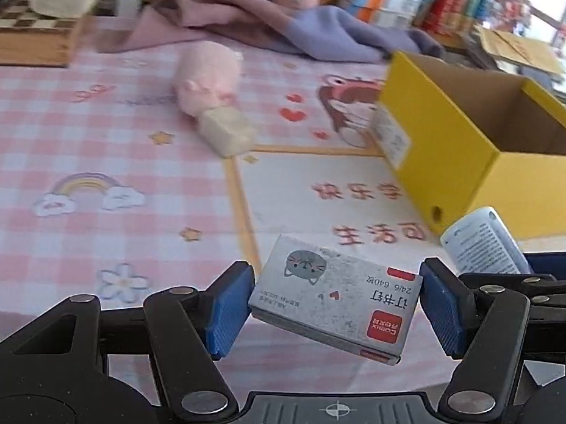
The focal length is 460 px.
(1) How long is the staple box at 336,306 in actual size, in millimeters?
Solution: Looks like 50 mm.
